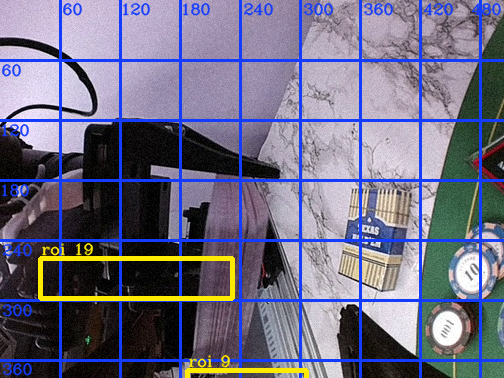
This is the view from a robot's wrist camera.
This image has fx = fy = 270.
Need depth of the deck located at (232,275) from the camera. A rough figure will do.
0.07 metres

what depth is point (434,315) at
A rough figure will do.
0.15 metres

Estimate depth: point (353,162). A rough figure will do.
0.30 metres

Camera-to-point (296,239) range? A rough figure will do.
0.39 metres

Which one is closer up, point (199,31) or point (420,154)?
Point (420,154)

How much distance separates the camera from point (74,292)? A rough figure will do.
0.07 metres

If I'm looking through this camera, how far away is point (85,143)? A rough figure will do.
0.12 metres

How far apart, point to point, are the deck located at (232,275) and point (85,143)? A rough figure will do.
0.11 metres

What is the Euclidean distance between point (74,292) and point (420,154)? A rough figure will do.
0.26 metres

